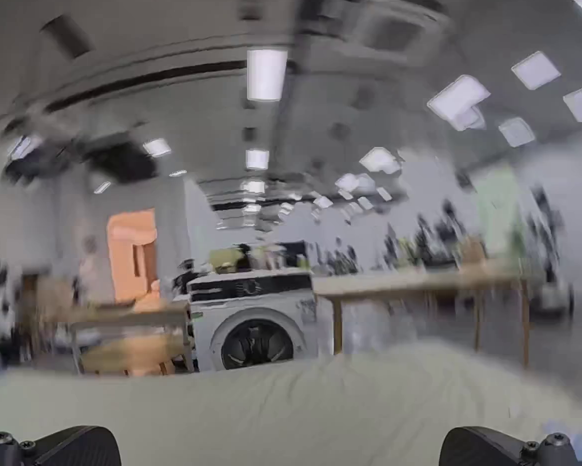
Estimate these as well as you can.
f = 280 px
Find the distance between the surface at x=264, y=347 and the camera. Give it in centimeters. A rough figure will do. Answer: 127
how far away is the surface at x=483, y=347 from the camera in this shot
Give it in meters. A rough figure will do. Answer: 2.10
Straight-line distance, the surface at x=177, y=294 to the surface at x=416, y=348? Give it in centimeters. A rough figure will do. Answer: 226
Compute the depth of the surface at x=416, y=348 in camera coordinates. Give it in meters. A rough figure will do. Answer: 0.85
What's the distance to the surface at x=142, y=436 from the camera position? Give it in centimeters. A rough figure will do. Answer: 41
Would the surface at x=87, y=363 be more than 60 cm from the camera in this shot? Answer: yep
